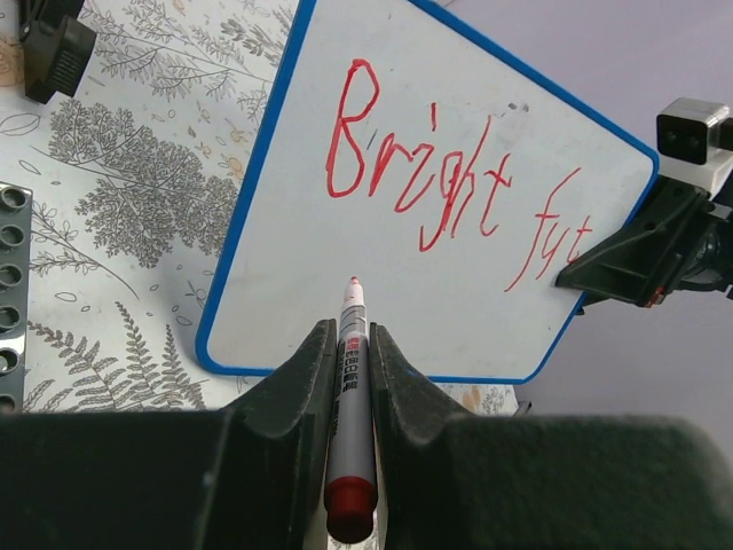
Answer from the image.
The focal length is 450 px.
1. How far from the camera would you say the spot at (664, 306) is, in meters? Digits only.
0.685
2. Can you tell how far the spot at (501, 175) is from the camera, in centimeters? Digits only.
28.1
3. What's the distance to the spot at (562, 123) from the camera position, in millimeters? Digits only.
283
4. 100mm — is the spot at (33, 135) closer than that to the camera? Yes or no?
no
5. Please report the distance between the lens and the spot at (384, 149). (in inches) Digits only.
9.3
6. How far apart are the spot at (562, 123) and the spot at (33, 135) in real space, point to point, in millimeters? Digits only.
290
